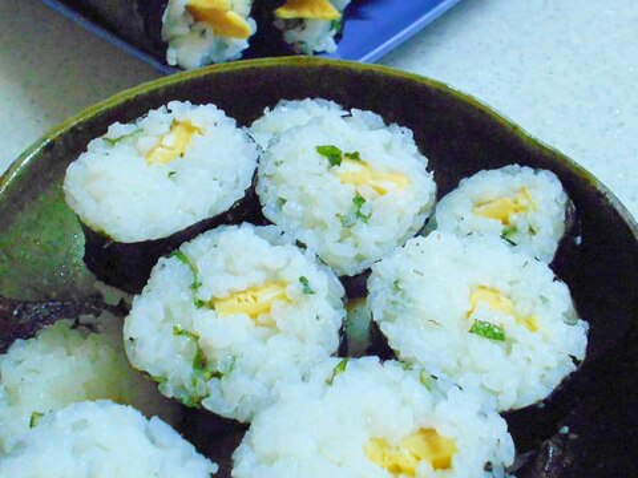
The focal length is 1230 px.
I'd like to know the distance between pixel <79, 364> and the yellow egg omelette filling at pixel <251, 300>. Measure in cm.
4

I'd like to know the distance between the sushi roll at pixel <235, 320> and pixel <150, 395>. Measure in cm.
3

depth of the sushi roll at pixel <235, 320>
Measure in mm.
265

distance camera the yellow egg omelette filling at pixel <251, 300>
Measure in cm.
27

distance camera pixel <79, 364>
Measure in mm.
279

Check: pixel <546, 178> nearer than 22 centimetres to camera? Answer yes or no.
no

